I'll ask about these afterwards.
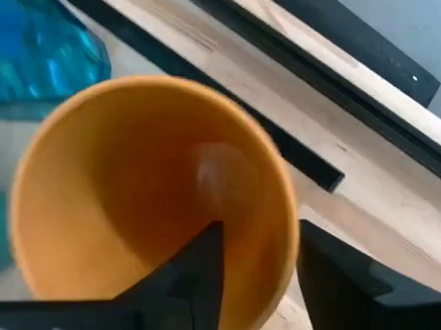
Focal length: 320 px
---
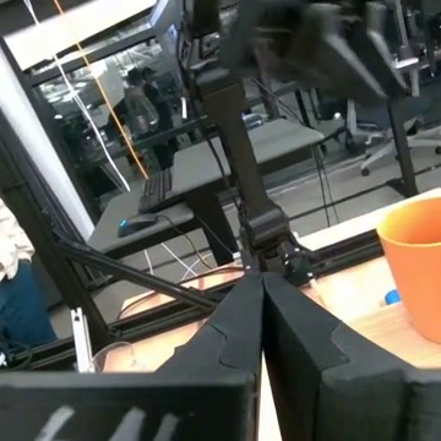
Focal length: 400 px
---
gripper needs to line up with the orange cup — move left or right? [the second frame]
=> right
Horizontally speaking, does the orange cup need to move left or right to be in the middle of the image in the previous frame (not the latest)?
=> right
